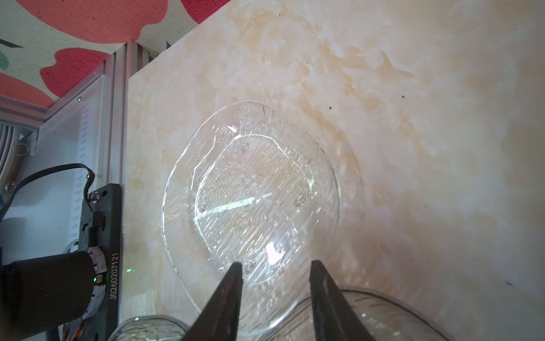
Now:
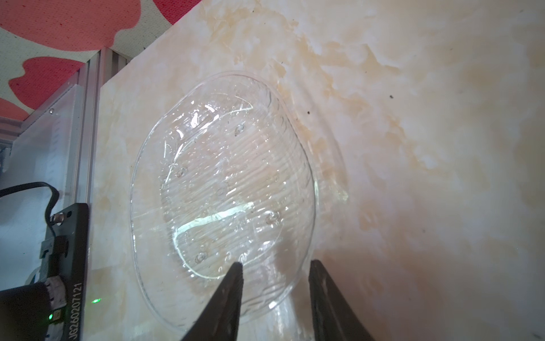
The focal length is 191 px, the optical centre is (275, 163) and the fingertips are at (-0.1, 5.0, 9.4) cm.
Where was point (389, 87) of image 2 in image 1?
[401, 88]
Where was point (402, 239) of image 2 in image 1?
[408, 213]
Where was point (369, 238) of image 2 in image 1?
[380, 212]
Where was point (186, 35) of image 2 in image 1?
[215, 33]
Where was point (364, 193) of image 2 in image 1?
[377, 175]
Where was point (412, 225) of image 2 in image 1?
[416, 202]
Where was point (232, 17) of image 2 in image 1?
[259, 19]
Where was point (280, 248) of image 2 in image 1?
[304, 224]
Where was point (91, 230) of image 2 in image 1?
[125, 208]
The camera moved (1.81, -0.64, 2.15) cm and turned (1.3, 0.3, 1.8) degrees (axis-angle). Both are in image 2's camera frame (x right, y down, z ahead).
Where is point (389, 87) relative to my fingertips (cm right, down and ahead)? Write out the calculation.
Match in image 1: (401, 88)
Lens distortion: small
Corrected for the turn = (401, 88) rotated by (-1.3, -0.3, -1.8) degrees = (396, 89)
Shift in x = 396 − 389 = 7 px, too small to triangulate
Depth ≈ 10.8 cm
Right of the camera ≈ 6.4 cm
Down from the camera ≈ -4.0 cm
From the fingertips = (right, down, depth) − fingertips = (6.4, -4.0, 10.8) − (-0.1, 5.0, 9.4) = (6.5, -9.0, 1.4) cm
If I closed now, would that point be between the fingertips? no
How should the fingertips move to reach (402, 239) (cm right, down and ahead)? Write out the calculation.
Match in image 1: (408, 213)
Lens distortion: small
Corrected for the turn = (408, 213) rotated by (-1.3, -0.3, -1.8) degrees = (409, 213)
Shift in y = 213 − 239 = -26 px
Pixels from centre = 213 − 163 = 50 px
Depth = (focal length × move down − pixels from centre × move ahead) ÷ shift = (191 × (-0.64) − 50 × 2.15) ÷ (-26) = (-122.24 − 107.5) ÷ (-26) = -229.74 ÷ (-26) = 8.8 cm
Right of the camera ≈ 5.9 cm
Down from the camera ≈ 3.3 cm
From the fingertips = (right, down, depth) − fingertips = (5.9, 3.3, 8.8) − (-0.1, 5.0, 9.4) = (6.0, -1.7, -0.6) cm
If I closed now, would that point be between the fingertips? no
